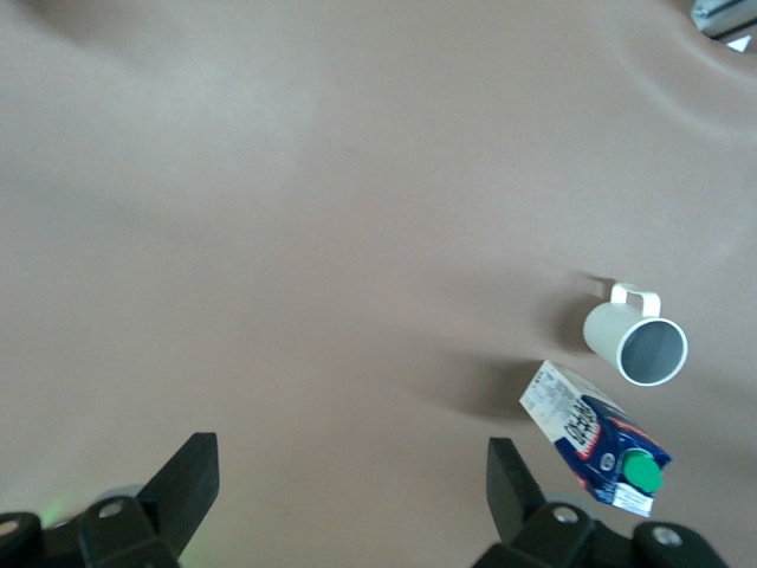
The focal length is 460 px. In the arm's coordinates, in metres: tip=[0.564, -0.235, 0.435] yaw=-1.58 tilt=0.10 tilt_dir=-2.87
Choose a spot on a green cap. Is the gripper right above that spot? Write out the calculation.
Green cap: pixel (642, 472)
Where the gripper would land: (364, 273)
Error right in the image ≈ 0.264 m
Error up in the image ≈ -0.167 m
Image right, in the arm's axes = (cos(yaw), sin(yaw)) = (cos(-1.58), sin(-1.58)) = (-0.009, -1.000)
Image up, in the arm's axes = (-sin(yaw), cos(yaw)) = (1.000, -0.009)
Move = error right × image right + error up × image up = 0.264 × (-0.009, -1.000) + (-0.167) × (1.000, -0.009) = (-0.169, -0.262) m
Goal = tip + move = (0.564, -0.235) + (-0.169, -0.262) = (0.395, -0.497) m
Length of the move = √((-0.169)² + (-0.262)²) = 0.312 m
Lined up (within 0.02 m)? 0.312 ≥ 0.02, so no
